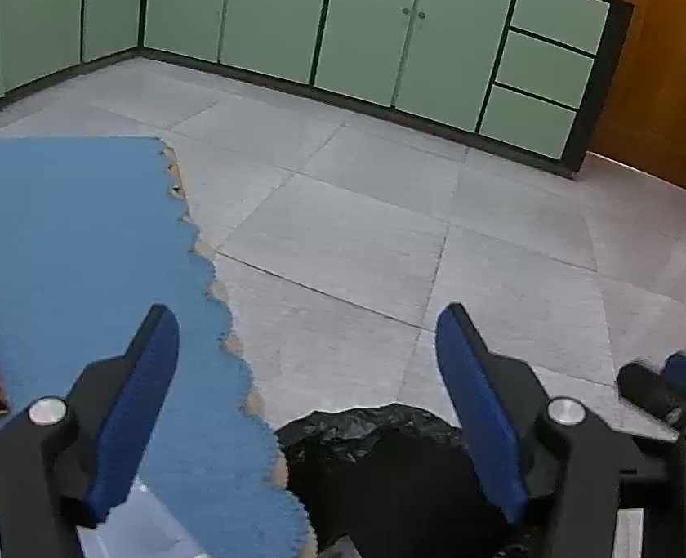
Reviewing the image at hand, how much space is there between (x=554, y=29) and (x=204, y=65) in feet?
5.072

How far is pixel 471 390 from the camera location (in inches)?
3.75

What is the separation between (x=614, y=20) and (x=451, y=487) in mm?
1780

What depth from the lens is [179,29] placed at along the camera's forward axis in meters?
2.043

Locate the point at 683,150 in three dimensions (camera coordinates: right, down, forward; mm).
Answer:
(1811, -583, 2144)

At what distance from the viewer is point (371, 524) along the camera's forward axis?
1.804ft

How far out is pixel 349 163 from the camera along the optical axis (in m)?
1.619

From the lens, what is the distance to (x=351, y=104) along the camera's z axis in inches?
79.31

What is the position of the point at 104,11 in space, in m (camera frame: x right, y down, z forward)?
(-1.044, -1.140, 1.783)

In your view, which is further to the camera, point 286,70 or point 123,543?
point 286,70

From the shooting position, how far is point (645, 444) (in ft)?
0.249

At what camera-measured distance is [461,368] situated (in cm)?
10.1

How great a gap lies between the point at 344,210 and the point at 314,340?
0.511m

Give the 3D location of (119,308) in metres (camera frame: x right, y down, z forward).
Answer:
(-0.115, 0.018, 0.244)

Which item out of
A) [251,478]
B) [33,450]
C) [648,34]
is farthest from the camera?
[648,34]

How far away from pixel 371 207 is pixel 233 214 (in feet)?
1.309

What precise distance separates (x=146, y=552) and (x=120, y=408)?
0.087 m

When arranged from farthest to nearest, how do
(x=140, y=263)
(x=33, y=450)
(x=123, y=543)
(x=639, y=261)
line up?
(x=639, y=261) > (x=140, y=263) > (x=123, y=543) > (x=33, y=450)

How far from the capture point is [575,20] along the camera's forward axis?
5.075 feet

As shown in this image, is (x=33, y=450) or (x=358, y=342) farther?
(x=358, y=342)

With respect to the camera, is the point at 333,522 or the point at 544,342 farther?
the point at 544,342

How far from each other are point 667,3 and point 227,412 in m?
2.624

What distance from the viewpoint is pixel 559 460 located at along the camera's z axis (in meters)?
0.072
